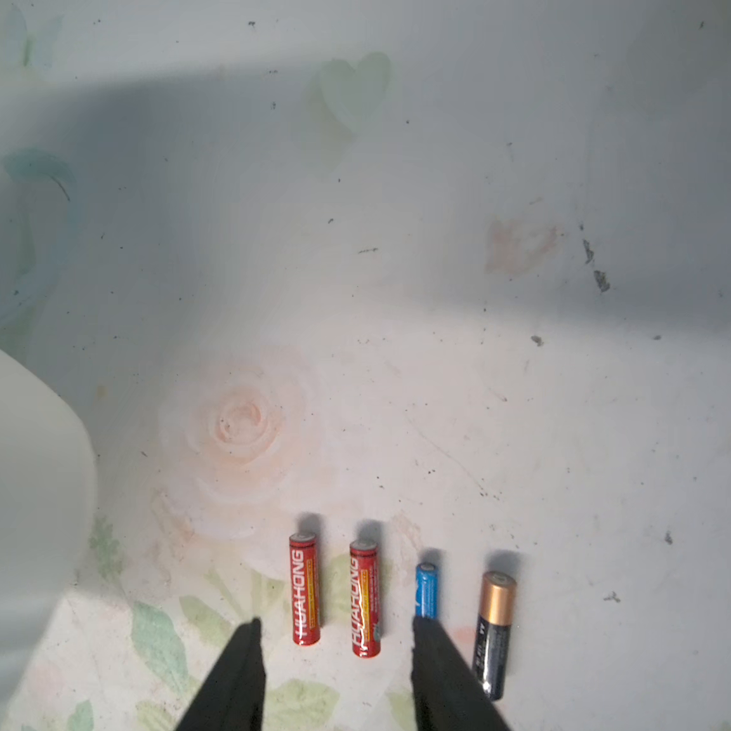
Question: Based on this wrist cam shot, is the copper-topped battery seen at (496, 582) left of where the TCP is now? True or false?
Answer: false

Question: Do you know how far the fingertips are from the blue battery seen at (424, 575)? In cm, please.
Answer: 11.3cm

Question: Tell me how far into the scene the copper-topped battery seen at (496, 582) sits, measured from the camera. In cm, please.
Answer: 18.4cm

